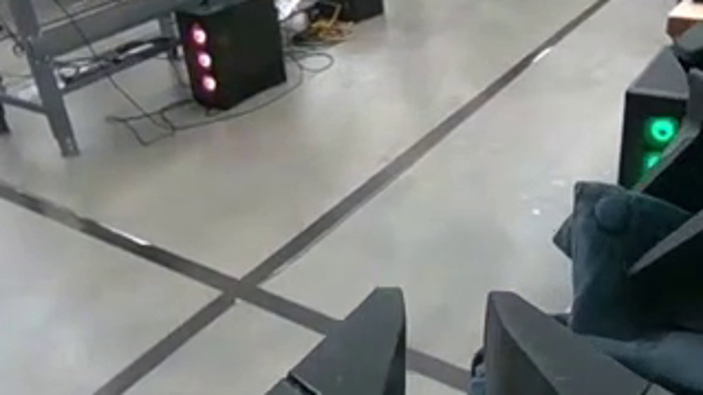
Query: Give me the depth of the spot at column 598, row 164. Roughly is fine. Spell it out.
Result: Two hundred sixty-six centimetres
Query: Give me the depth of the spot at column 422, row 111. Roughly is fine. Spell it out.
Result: Three hundred twenty-two centimetres
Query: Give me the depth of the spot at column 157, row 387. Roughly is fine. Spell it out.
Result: One hundred ninety-three centimetres
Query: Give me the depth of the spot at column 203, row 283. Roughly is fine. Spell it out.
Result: Two hundred thirty centimetres
